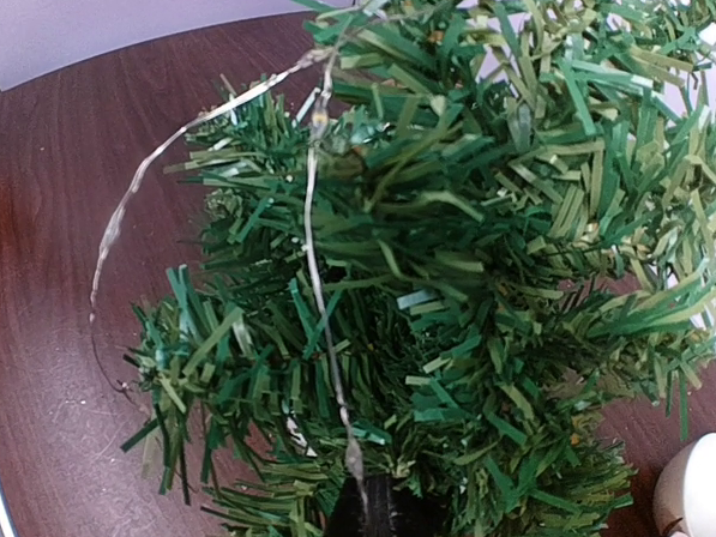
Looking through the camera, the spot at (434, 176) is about 8.2 cm away.
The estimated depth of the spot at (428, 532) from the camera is 6.2 cm.
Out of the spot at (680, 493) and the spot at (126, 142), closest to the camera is the spot at (680, 493).
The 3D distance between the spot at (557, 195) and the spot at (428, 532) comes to 7.4 cm.
